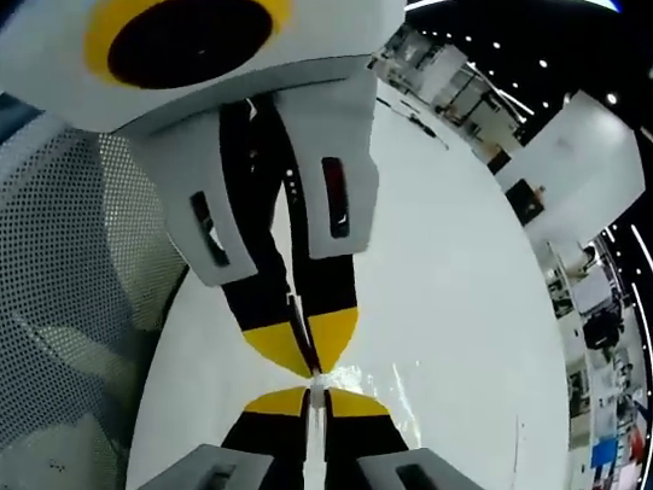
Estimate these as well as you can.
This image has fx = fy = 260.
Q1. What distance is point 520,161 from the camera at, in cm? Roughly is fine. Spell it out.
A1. One hundred seventy-eight centimetres

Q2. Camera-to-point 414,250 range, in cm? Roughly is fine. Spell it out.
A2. Thirty-nine centimetres

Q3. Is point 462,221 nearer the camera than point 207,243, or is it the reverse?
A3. Point 207,243

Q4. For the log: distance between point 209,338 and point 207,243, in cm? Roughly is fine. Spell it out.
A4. Fourteen centimetres

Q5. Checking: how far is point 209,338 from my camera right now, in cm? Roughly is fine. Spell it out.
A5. Eighteen centimetres

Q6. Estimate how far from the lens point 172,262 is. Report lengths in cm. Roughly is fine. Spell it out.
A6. Twenty centimetres

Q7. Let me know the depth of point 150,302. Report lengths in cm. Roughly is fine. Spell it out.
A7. Eighteen centimetres

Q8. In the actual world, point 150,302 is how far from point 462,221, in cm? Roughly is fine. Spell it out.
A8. Sixty-three centimetres

